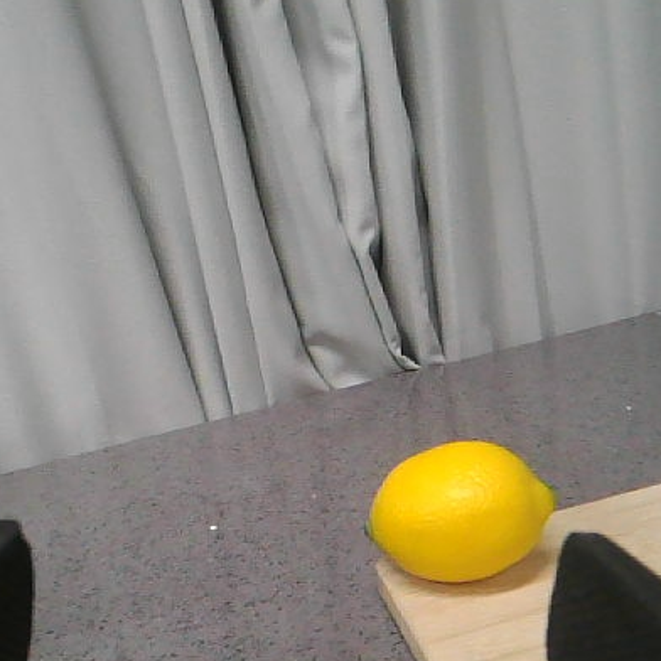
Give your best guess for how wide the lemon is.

around 77 mm

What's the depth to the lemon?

around 385 mm

